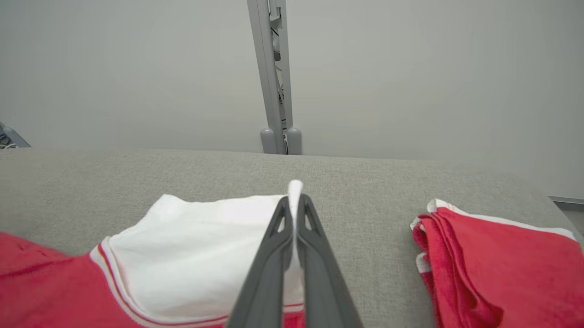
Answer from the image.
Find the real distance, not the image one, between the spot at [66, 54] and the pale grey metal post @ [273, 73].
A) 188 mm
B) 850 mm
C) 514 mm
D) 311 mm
C
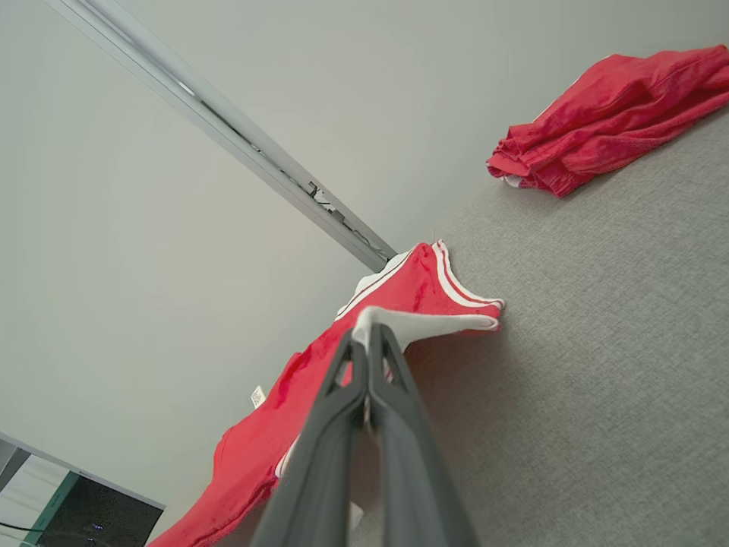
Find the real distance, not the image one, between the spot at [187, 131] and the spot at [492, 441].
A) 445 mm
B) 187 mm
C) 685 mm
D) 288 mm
C
